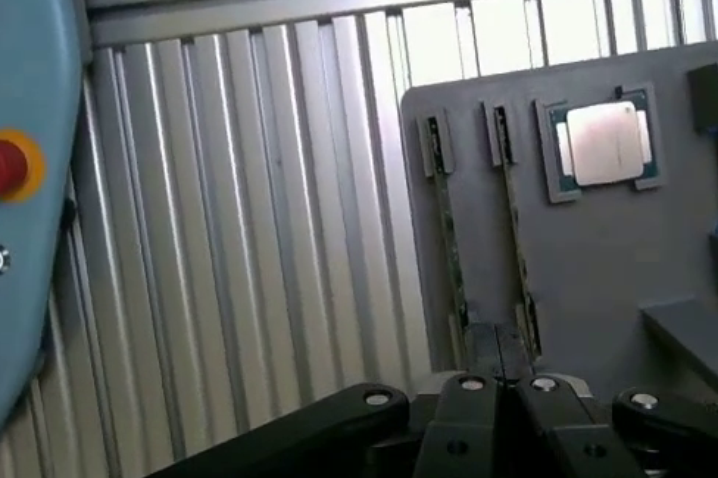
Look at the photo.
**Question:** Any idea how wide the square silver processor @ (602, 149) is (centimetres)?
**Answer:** 4.5 cm

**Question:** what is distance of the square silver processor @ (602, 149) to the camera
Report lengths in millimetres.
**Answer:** 311 mm

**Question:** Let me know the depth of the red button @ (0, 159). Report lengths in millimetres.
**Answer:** 273 mm

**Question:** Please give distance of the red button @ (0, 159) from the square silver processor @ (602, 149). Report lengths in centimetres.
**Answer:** 29.9 cm

